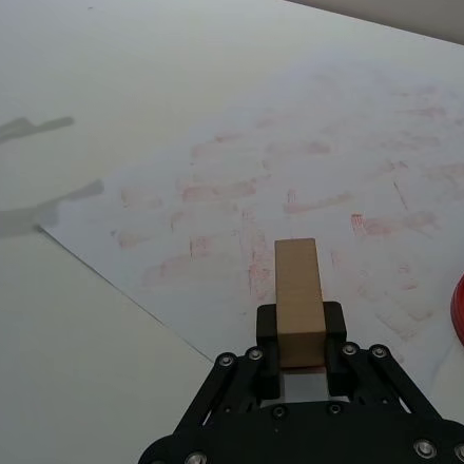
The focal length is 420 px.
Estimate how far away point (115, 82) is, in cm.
33.4
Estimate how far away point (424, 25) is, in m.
0.42
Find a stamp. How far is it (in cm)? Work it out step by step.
Pixel: (298, 289)
Endpoints: (297, 240), (302, 366)
Span in pixels = sqrt((302 - 297)^2 + (366 - 240)^2) = 126 px
Actual span: about 5.3 cm
Depth = focal length * actual span / span in pixels = 420 * 5.3 / 126 = 17.7 cm
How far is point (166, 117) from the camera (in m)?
0.30
